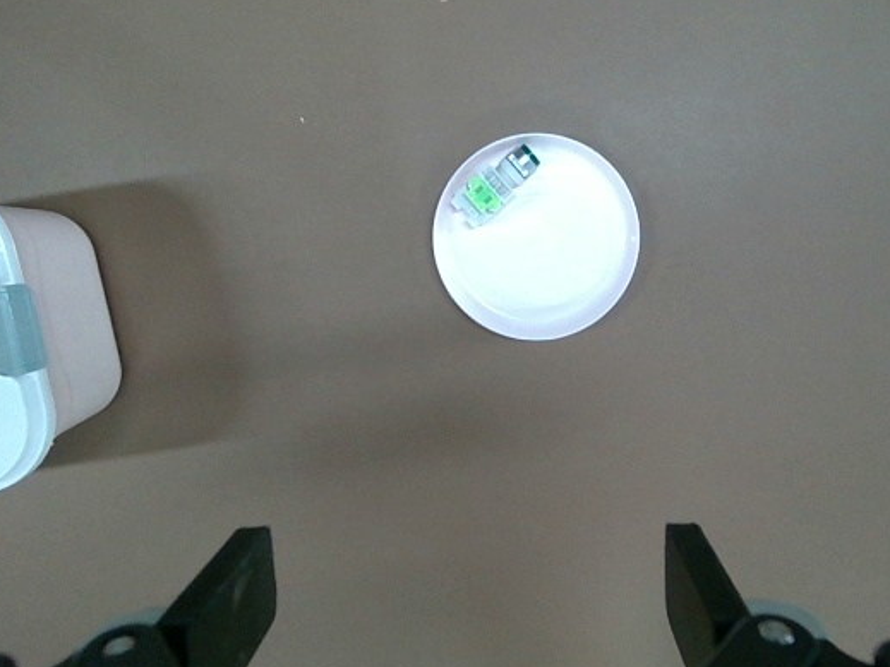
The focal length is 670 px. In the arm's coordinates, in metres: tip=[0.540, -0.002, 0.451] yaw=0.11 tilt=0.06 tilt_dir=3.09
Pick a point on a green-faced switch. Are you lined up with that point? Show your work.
Green-faced switch: at (484, 189)
Where the gripper would land: (527, 306)
Gap right in the image ~ -0.036 m
Gap up in the image ~ 0.107 m
Image right, in the arm's axes = (cos(yaw), sin(yaw)) = (cos(0.11), sin(0.11)) = (0.994, 0.110)
Image up, in the arm's axes = (-sin(yaw), cos(yaw)) = (-0.110, 0.994)
Move = gap right * image right + gap up * image up = -0.036 * (0.994, 0.110) + 0.107 * (-0.110, 0.994) = (-0.048, 0.102) m
Goal = tip + move = (0.540, -0.002) + (-0.048, 0.102) = (0.492, 0.100) m
Length of the move = sqrt((-0.048)**2 + 0.102**2) = 0.113 m
Lined up (within 0.02 m)? 0.113 >= 0.02, so no
